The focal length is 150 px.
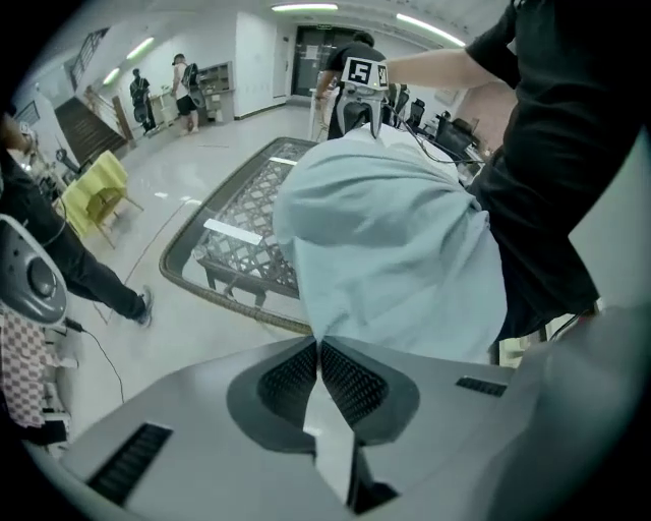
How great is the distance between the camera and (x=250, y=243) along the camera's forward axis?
0.915ft

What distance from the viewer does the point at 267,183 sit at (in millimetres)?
373

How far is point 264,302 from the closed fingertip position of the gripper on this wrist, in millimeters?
154

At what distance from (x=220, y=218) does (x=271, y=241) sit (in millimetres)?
139

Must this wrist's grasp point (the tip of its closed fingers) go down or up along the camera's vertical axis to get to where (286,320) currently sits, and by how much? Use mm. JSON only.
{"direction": "down", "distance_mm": 36}

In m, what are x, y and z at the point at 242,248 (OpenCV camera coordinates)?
(-0.150, -0.022, 0.271)

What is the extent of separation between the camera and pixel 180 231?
0.252 m

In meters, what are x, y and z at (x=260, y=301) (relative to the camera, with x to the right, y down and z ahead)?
(-0.096, 0.065, 0.229)

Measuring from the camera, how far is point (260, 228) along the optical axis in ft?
0.986

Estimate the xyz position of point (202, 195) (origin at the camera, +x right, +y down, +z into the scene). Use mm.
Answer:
(-1143, -624, 1192)

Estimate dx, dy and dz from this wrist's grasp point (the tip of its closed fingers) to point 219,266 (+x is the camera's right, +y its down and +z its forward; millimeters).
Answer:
(-191, -44, 134)

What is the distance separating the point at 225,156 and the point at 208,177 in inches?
20.05

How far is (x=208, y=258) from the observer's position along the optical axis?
246 millimetres

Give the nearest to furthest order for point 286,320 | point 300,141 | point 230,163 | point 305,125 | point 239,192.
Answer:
point 286,320
point 239,192
point 300,141
point 230,163
point 305,125

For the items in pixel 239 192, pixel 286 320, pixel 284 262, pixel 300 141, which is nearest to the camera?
pixel 286 320

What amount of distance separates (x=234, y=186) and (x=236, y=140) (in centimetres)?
246.7

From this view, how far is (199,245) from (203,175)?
5.900ft

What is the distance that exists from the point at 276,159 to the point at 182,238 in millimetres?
370

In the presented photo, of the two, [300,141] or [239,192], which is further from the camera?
[300,141]

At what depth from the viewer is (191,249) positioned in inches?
9.65

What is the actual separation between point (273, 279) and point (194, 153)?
9.063 feet

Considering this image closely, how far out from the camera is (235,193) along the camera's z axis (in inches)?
13.31

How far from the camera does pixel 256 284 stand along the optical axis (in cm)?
24.2

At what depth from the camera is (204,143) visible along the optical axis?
1740 millimetres

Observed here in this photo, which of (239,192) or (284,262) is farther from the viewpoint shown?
(239,192)

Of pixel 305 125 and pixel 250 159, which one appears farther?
pixel 305 125
